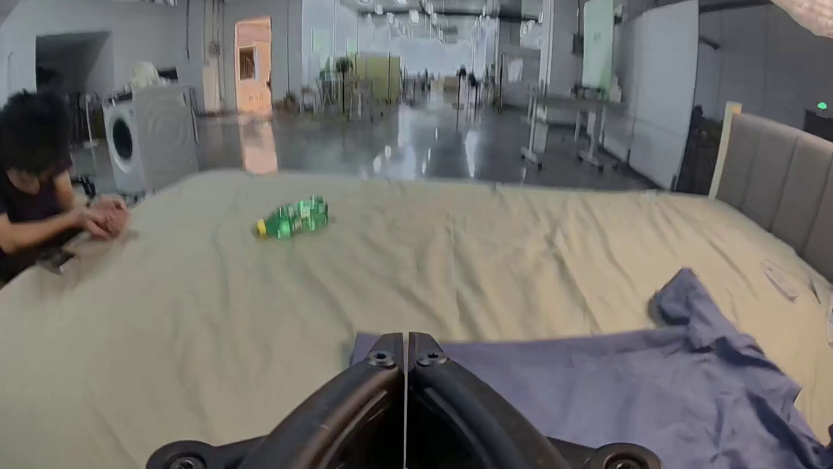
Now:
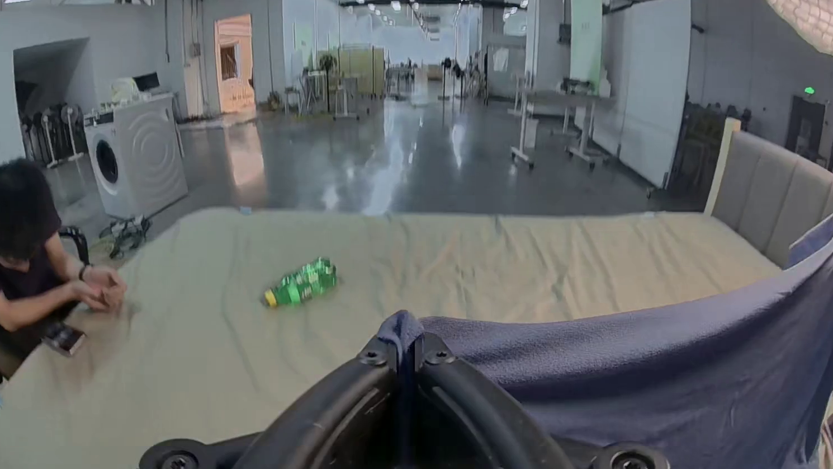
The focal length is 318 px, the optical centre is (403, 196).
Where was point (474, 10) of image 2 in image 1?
[491, 23]
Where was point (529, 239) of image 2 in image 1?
[524, 200]
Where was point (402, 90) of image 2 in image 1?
[418, 98]
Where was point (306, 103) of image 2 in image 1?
[321, 105]
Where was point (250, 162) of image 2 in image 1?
[263, 157]
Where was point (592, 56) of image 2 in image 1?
[603, 64]
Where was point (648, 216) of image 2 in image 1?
[649, 194]
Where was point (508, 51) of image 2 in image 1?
[523, 61]
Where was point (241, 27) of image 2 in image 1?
[261, 30]
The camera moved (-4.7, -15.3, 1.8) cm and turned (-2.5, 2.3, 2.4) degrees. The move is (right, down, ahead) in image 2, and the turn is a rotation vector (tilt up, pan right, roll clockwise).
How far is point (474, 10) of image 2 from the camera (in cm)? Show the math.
Same point in image 1: (491, 23)
Lens distortion: too large to triangulate
Depth by eye ≈ 613.7 cm
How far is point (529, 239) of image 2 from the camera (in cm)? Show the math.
Same point in image 1: (524, 200)
Lens distortion: small
Corrected for the turn = (524, 200) rotated by (2.5, -2.3, -2.4) degrees = (509, 181)
Shift in y = 181 - 239 = -58 px
Pixels from centre = 181 - 196 = -15 px
Depth = (focal length * move down - pixels from centre * move ahead) / shift = (318 * (-15.3) - (-15) * 1.8) / (-58) = (-4865.4 - (-27)) / (-58) = -4838.4 / (-58) = 83.4 cm
